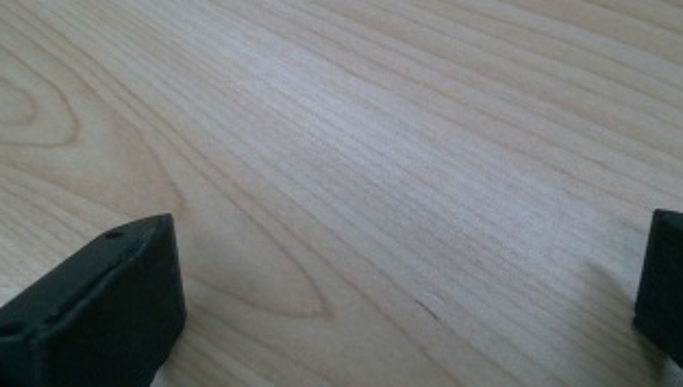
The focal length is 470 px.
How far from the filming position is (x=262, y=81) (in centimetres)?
12.6

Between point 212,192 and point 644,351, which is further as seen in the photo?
point 212,192

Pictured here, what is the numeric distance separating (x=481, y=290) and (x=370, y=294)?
0.023 metres

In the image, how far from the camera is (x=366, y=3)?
5.41 inches

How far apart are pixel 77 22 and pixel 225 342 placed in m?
0.103

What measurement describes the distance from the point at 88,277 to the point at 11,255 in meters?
0.058

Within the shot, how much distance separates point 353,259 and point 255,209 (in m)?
0.025

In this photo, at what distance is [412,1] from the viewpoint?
0.450 feet

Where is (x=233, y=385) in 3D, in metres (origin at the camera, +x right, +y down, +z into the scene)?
(-0.020, 0.037, 0.092)

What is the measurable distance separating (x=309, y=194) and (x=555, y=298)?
58mm

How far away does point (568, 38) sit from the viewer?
12.9 cm

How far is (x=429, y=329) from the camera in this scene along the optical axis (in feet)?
0.312

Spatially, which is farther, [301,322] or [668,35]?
[668,35]

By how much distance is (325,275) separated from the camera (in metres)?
0.101

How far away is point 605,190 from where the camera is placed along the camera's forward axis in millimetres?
107

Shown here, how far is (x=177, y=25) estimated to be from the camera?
0.448 ft

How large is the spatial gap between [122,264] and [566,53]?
4.71 inches

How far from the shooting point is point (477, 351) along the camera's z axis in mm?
93

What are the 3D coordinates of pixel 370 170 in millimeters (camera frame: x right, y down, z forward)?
(7, -5, 112)

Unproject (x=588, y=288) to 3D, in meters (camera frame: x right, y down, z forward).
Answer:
(0.052, 0.020, 0.097)
